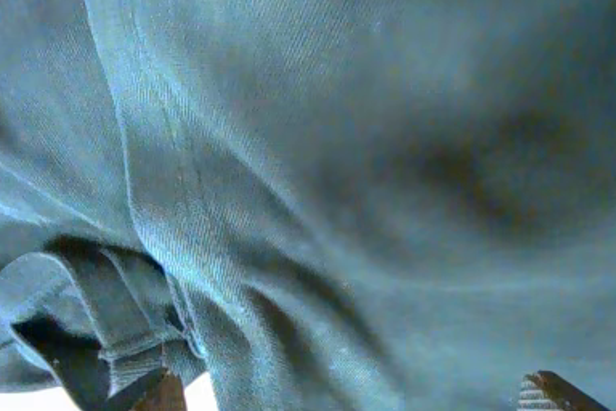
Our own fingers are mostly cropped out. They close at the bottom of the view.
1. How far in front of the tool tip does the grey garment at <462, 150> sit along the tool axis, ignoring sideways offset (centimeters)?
5.6cm.
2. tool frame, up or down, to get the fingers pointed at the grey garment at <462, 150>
Up.
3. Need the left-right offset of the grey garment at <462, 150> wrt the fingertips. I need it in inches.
Right: 1.1in.
